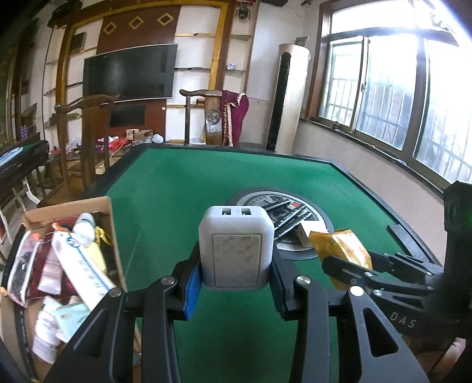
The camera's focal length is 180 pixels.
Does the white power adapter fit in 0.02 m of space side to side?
No.

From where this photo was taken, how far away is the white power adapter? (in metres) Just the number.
0.080

